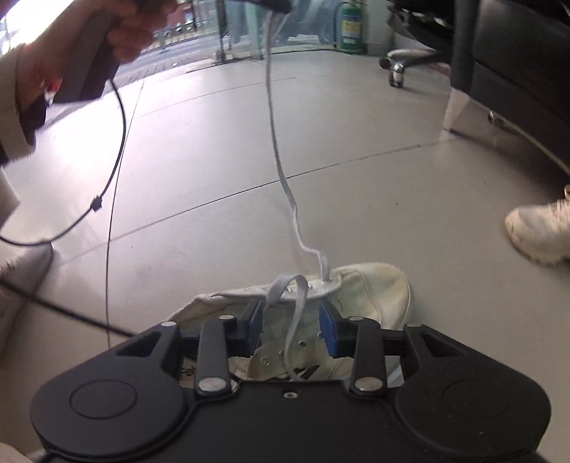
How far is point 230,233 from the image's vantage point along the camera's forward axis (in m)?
0.331

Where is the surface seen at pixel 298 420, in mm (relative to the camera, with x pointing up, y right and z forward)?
(-36, 2, 45)

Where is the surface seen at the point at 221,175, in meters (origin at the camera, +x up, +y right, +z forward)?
(0.111, -0.113, 0.421)

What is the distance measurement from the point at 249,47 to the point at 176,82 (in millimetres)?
525

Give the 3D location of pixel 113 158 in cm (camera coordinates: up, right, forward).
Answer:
(20.4, -42.8, 51.5)

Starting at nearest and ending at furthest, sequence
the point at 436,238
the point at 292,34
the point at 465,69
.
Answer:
1. the point at 436,238
2. the point at 465,69
3. the point at 292,34

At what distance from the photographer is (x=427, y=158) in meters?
0.452

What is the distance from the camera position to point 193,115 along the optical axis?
635 millimetres

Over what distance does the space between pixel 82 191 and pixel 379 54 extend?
1.868 metres

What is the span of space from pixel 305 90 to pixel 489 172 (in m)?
0.574

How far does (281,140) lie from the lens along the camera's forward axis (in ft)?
1.615

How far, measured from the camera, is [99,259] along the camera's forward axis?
308 mm

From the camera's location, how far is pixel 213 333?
8.1 centimetres

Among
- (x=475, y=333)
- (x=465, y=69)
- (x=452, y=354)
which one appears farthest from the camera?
(x=465, y=69)

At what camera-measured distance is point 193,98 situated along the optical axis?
0.757 metres

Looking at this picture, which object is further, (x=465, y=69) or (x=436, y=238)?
(x=465, y=69)

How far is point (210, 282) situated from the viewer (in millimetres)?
284

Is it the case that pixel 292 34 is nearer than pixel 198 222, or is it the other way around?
pixel 198 222

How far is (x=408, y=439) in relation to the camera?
36 millimetres

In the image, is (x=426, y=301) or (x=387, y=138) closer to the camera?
(x=426, y=301)

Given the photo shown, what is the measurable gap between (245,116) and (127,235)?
408 mm

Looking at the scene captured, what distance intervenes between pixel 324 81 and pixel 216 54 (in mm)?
834

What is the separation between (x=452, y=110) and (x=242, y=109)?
1.753 feet
